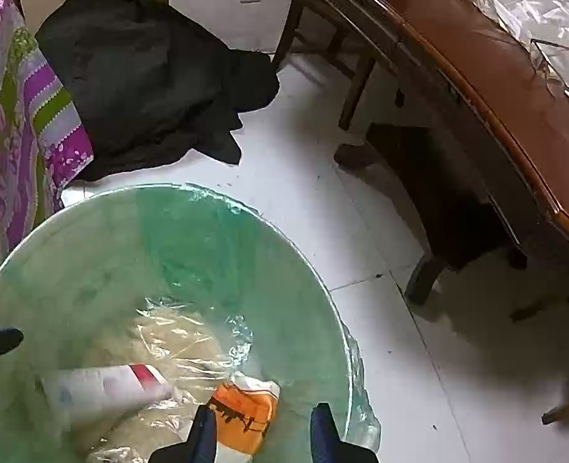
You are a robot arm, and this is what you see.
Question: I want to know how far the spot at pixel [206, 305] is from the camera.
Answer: The depth of the spot at pixel [206, 305] is 36.6 cm.

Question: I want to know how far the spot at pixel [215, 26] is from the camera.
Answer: The depth of the spot at pixel [215, 26] is 142.0 cm.

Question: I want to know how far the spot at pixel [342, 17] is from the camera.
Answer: The depth of the spot at pixel [342, 17] is 57.4 cm.

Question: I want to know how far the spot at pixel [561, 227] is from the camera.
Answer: The depth of the spot at pixel [561, 227] is 31.8 cm.

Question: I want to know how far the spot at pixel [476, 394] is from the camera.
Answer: The depth of the spot at pixel [476, 394] is 97.0 cm.

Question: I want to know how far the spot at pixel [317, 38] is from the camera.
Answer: The depth of the spot at pixel [317, 38] is 161.2 cm.

